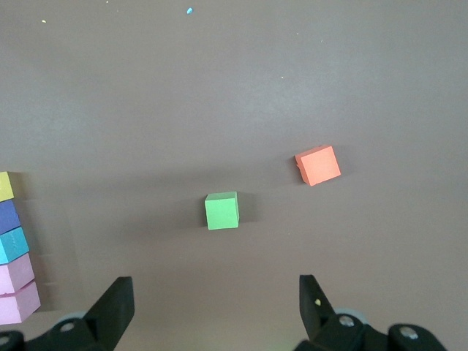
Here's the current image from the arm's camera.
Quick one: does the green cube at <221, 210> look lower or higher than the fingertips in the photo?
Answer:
higher
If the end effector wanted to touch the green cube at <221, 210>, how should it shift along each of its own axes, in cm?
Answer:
1.4 to the left, 5.1 down, 38.3 forward
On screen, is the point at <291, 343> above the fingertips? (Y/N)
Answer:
N
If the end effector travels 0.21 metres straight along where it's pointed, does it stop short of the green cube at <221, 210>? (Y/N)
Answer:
Y
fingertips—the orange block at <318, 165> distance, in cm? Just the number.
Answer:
41.1
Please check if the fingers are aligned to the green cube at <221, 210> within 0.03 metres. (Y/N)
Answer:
N
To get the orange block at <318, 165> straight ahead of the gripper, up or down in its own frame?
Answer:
up
